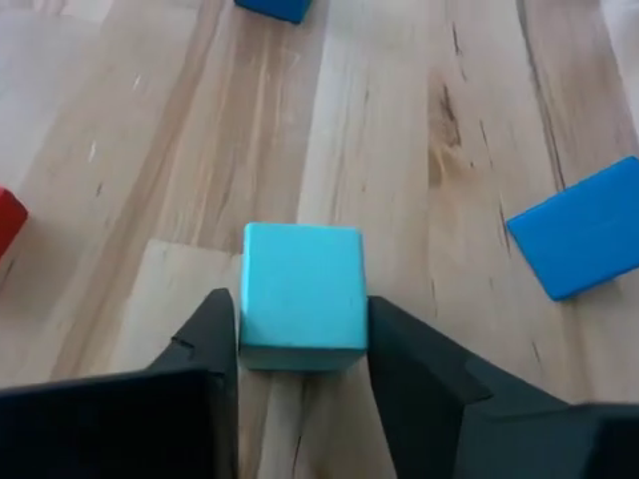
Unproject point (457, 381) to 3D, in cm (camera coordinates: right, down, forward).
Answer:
(2.1, 2.2, 6.7)

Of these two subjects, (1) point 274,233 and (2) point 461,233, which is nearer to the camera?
(1) point 274,233

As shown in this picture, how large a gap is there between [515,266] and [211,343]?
0.110 meters

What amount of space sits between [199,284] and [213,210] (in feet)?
0.082

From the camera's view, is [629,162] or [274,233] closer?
[274,233]

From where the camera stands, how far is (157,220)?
0.131 metres

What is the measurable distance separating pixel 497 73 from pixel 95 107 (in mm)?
160

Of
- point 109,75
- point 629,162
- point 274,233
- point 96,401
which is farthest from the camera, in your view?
point 109,75

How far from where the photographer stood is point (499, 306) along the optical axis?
5.38 inches

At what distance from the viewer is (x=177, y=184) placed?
0.453 ft

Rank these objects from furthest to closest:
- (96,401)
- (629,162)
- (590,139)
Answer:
(590,139) > (629,162) > (96,401)

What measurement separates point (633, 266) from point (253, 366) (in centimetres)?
11.1

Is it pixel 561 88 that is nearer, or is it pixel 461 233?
pixel 461 233

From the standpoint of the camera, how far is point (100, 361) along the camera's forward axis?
0.111 metres

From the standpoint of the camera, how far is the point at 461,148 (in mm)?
164

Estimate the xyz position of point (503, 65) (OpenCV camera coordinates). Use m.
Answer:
(0.078, -0.074, 0.188)

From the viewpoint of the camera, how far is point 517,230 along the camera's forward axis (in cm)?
14.7

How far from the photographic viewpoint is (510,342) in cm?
13.2

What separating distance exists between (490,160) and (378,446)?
10.8cm

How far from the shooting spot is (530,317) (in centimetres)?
13.7

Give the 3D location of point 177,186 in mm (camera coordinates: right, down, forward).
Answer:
(-46, -17, 138)

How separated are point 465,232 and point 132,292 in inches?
4.21

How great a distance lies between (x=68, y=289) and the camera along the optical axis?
11.7 cm
